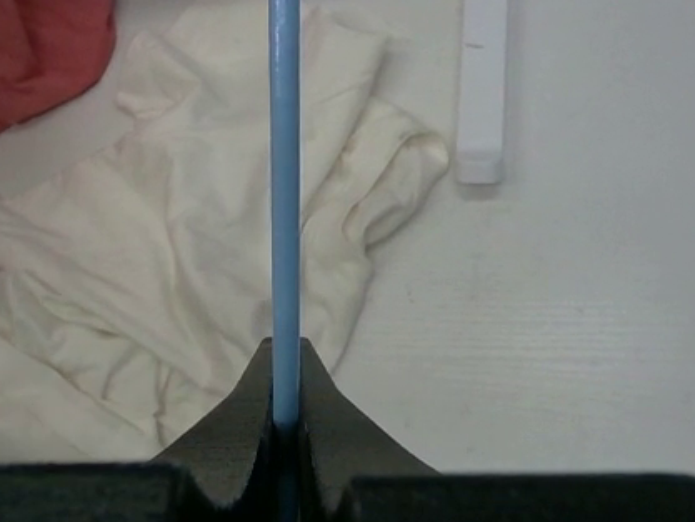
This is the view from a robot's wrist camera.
- Report the depth value at point (125, 87). Use cm.
- The camera sees point (125, 87) at a depth of 49.9 centimetres.
- From the camera's point of view, which is nearer: point (337, 459) or point (542, 174)?
- In the comparison between point (337, 459) and point (542, 174), the closer to the camera is point (337, 459).
- What's the range from the camera to point (90, 327)? Use cm.
- The estimated depth of point (90, 327) from the camera is 42.2 centimetres.
- Does point (447, 130) sit beyond the 20 centimetres mark from the camera?
- yes
